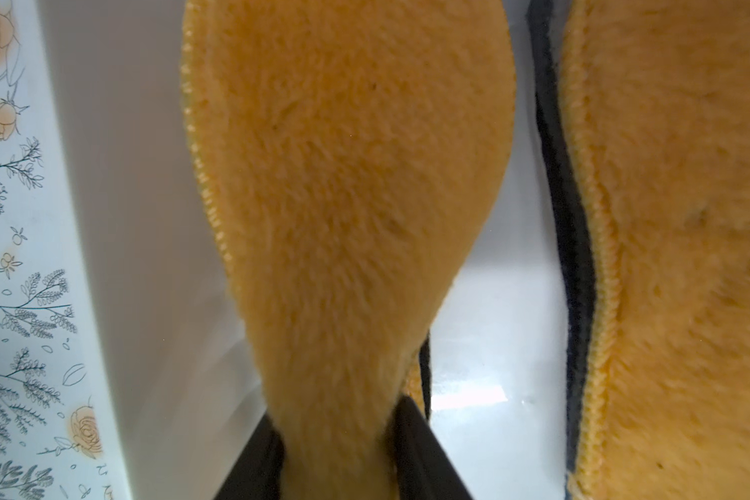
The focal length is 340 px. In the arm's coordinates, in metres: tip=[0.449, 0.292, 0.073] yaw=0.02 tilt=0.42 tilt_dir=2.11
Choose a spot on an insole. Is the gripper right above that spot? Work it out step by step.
Insole: pixel (690, 57)
Spot straight below the gripper: (358, 360)
Gap right in the picture ≈ 0.090 m
Gap up in the picture ≈ 0.093 m
Picture right, in the arm's axes = (cos(yaw), sin(yaw)) = (cos(0.02), sin(0.02)) = (1.000, 0.020)
Picture up, in the arm's axes = (-sin(yaw), cos(yaw)) = (-0.020, 1.000)
Move = gap right × picture right + gap up × picture up = 0.090 × (1.000, 0.020) + 0.093 × (-0.020, 1.000) = (0.088, 0.095) m
Goal = tip + move = (0.449, 0.292) + (0.088, 0.095) = (0.537, 0.387) m
Distance to move = √(0.088² + 0.095²) = 0.129 m
Lined up (within 0.02 m)? 0.129 ≥ 0.02, so no
